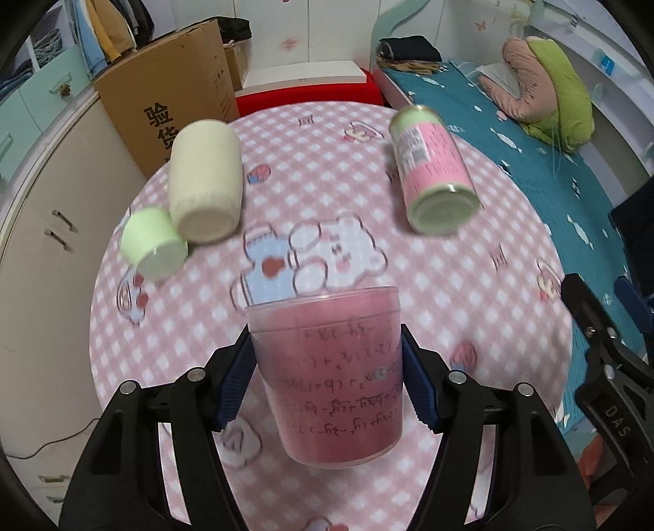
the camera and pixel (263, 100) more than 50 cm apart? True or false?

True.

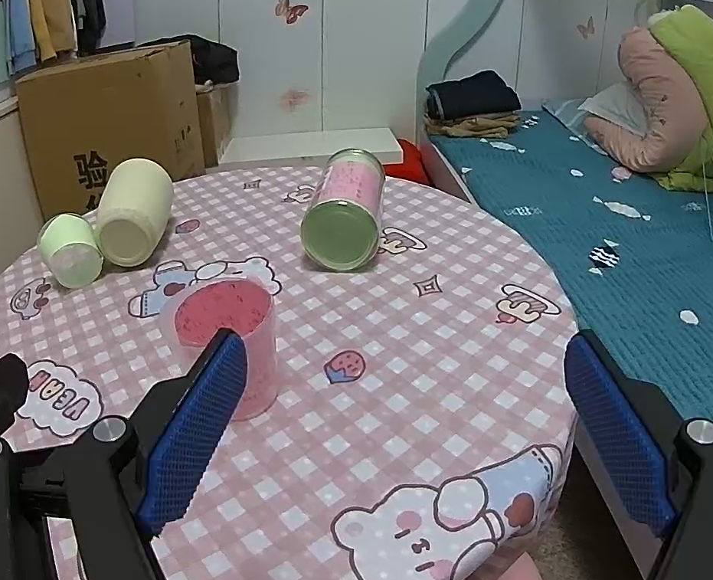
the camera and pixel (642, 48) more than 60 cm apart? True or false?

True.

